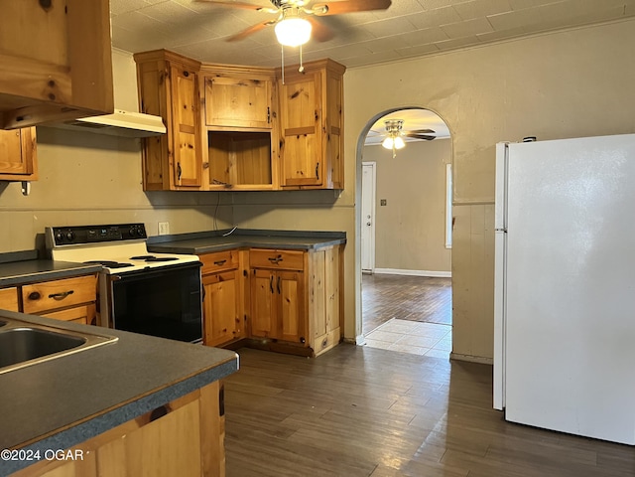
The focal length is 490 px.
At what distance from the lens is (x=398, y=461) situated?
7.64 ft

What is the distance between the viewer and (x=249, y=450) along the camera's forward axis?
2.44 meters

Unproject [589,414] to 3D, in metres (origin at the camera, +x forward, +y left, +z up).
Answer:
(2.51, -1.41, -0.91)

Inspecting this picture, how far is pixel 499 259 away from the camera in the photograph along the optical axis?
271 cm

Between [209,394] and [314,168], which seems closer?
[209,394]

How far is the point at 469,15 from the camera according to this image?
9.89 feet

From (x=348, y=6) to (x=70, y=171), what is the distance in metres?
2.19

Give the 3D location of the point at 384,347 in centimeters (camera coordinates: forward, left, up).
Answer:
(417, -57, -93)

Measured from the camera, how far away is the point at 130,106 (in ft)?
12.2

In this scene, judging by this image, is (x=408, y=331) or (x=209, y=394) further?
(x=408, y=331)

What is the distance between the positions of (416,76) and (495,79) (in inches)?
24.4

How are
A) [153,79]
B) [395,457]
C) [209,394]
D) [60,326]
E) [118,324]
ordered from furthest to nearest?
[153,79] → [118,324] → [395,457] → [60,326] → [209,394]

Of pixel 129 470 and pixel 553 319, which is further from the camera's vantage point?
pixel 553 319

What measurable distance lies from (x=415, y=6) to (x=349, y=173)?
1603 millimetres

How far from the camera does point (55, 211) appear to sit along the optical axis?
10.8ft

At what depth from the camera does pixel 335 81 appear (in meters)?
4.08

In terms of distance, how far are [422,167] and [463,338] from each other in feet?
15.4

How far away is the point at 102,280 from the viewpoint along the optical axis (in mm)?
2857

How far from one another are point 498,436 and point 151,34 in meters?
3.25

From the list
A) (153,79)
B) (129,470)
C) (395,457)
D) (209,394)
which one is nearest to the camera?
(129,470)

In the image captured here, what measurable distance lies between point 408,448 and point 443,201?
5.93 meters

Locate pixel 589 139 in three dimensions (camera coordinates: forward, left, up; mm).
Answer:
(2449, -1371, 497)

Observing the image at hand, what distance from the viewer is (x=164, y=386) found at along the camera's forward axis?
94cm
